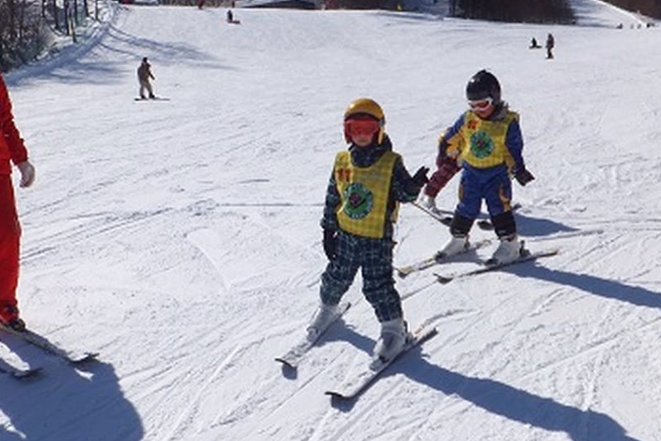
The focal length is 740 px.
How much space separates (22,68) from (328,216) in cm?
1970

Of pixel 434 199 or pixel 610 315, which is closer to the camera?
pixel 610 315

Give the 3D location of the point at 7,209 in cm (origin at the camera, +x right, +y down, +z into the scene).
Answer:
(-173, -6, 384)

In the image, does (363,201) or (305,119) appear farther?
(305,119)

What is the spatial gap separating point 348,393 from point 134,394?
0.99 metres

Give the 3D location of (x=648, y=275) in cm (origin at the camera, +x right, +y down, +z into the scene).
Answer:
(214, 37, 526)

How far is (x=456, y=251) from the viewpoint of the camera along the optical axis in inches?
223

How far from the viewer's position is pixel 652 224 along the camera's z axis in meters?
6.53

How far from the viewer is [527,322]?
441 cm

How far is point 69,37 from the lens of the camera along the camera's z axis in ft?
87.2

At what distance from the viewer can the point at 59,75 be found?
2016 centimetres

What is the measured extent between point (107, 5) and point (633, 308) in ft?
104

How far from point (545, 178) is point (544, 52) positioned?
21.4m

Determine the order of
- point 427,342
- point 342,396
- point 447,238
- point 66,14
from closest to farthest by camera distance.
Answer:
point 342,396 < point 427,342 < point 447,238 < point 66,14

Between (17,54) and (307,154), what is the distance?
17058 mm

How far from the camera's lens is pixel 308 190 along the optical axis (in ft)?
25.8

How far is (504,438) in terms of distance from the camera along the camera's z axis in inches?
122

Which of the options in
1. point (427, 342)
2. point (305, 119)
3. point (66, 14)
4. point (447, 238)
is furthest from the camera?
point (66, 14)

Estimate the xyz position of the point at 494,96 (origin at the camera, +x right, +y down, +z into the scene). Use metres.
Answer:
(1.10, -0.84, 5.18)

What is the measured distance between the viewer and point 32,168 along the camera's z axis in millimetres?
4054

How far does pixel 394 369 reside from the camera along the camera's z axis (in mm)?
3744

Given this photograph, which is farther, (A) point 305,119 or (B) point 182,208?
(A) point 305,119

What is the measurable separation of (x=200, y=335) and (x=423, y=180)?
154 centimetres
